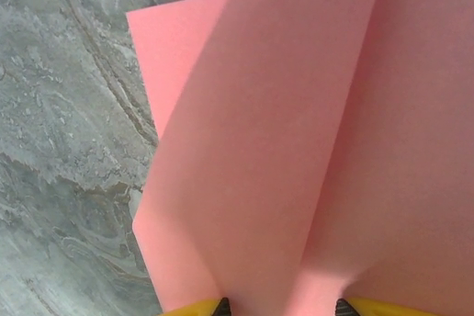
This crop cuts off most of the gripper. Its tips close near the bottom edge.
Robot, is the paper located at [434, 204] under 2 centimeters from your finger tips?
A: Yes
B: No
B: No
